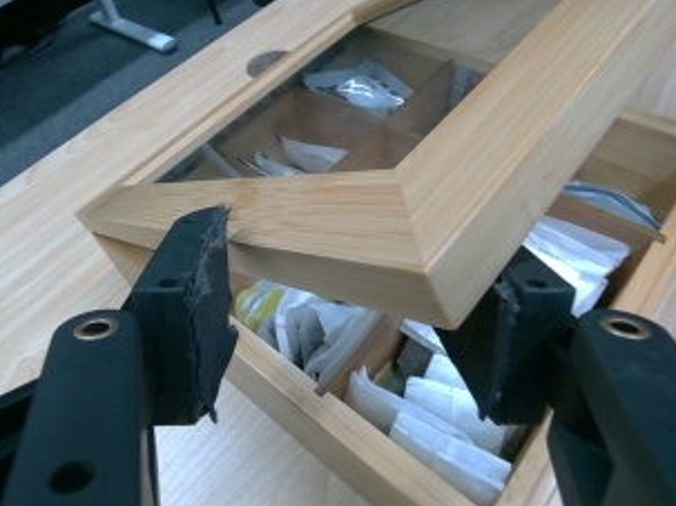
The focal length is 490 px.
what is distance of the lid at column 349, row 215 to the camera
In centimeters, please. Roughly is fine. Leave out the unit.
10

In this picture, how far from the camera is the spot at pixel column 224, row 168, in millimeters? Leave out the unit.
277

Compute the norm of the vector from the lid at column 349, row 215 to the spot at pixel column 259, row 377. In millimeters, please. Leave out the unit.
119

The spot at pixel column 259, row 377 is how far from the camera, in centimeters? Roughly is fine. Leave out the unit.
19

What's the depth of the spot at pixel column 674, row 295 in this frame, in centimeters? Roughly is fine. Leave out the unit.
28

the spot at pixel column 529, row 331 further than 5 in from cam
No

